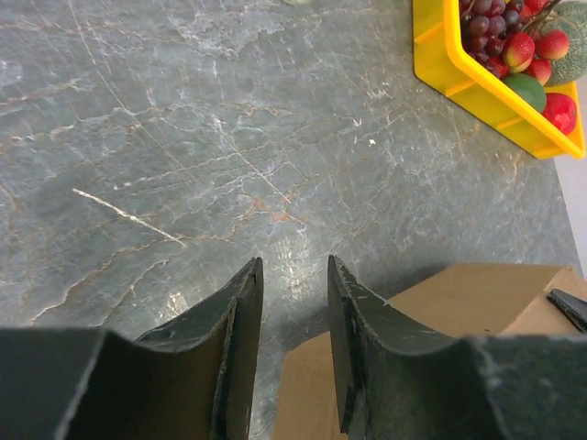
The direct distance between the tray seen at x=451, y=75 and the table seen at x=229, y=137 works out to 11.1 in.
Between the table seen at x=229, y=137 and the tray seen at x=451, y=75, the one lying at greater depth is the tray.
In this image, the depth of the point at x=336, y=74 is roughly 13.2 in.
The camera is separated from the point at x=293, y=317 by 10.4 in.
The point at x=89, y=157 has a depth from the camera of 7.9 in.
